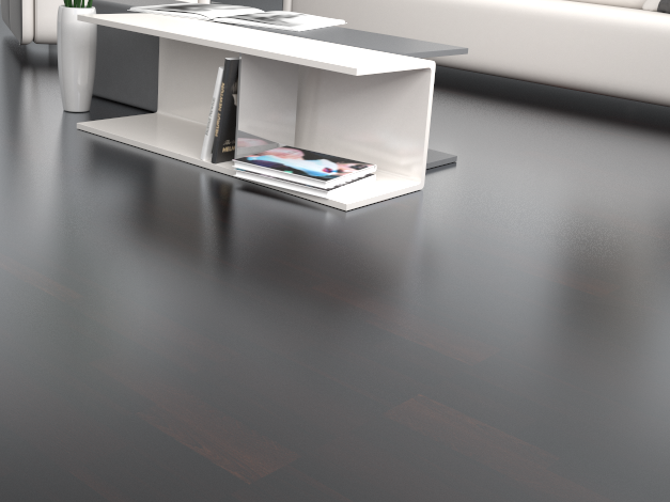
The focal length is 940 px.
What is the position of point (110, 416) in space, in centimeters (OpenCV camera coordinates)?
(-27, 20, 119)

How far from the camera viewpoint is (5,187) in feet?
6.75

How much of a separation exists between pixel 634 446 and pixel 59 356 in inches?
30.3

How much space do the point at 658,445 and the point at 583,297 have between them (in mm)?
497

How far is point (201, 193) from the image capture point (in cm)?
211

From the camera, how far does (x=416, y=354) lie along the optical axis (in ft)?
4.60

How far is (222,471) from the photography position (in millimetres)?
1087

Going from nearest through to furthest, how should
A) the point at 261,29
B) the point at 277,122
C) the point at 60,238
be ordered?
1. the point at 60,238
2. the point at 277,122
3. the point at 261,29

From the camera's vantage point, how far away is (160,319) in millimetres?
1460

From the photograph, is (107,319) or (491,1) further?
(491,1)

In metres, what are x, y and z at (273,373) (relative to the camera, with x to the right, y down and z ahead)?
(-0.08, 0.17, 1.32)

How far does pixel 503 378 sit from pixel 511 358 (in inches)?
2.8

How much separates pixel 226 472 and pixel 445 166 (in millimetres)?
1563

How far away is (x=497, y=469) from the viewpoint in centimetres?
112

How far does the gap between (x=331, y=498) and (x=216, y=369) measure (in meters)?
0.33

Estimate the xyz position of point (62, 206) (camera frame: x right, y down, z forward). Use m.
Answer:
(-0.56, -0.09, 1.96)

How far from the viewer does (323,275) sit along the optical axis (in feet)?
5.52

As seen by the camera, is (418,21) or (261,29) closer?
(261,29)

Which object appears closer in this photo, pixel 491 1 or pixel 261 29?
pixel 261 29

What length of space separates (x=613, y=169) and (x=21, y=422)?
1.91 m

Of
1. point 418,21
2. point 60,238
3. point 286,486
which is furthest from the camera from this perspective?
point 418,21

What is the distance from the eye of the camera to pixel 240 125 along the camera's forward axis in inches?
89.4

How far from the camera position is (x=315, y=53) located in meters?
2.12
